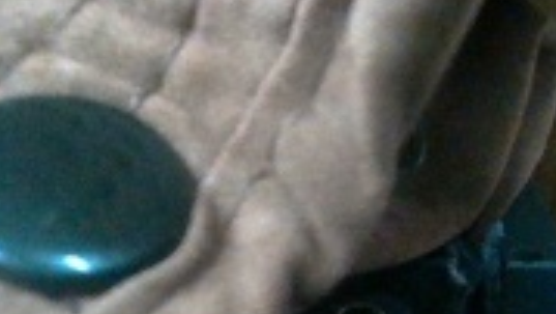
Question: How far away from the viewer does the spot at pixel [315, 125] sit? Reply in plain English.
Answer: Roughly 62 millimetres.

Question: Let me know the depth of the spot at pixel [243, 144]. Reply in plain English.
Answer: About 63 millimetres from the camera.

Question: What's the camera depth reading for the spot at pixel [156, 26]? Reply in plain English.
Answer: I'd say 66 millimetres.

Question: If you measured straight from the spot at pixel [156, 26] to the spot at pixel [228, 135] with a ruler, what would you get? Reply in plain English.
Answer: roughly 12 millimetres

